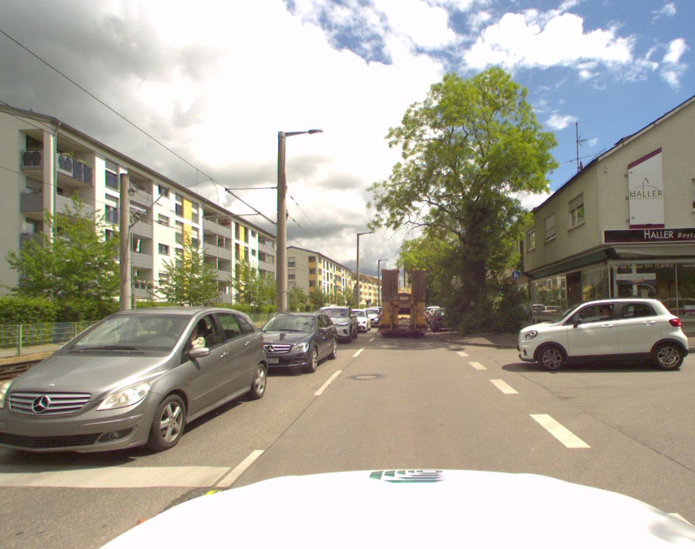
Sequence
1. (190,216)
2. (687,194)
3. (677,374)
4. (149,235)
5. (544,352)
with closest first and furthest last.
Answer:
(677,374) → (544,352) → (687,194) → (149,235) → (190,216)

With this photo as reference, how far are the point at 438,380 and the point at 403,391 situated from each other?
4.48 feet

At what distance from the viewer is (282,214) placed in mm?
21481

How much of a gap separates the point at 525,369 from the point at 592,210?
9435mm

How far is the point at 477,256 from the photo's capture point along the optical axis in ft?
68.5

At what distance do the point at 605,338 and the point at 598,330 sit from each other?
0.76 ft

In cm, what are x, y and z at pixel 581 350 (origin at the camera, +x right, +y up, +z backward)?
(520, -165, -936)

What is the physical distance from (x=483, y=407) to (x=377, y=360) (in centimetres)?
686

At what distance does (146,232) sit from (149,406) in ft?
134

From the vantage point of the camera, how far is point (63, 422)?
15.3 ft

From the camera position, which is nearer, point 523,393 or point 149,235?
point 523,393

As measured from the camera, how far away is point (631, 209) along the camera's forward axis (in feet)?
51.0

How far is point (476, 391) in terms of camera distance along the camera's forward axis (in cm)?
764

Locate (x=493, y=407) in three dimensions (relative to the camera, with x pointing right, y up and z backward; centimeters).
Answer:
(224, -200, -652)

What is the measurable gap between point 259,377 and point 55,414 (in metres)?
3.54

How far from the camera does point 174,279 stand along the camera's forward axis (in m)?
38.5

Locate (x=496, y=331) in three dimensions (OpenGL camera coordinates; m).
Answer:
(7.04, -2.64, -20.28)

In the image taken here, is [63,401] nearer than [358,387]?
Yes

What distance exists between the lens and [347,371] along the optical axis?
36.0 feet

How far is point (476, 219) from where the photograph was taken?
22.9m

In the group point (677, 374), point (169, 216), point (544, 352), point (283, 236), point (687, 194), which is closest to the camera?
point (677, 374)

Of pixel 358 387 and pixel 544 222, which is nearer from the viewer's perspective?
pixel 358 387

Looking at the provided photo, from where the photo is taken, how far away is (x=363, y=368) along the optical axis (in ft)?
38.0
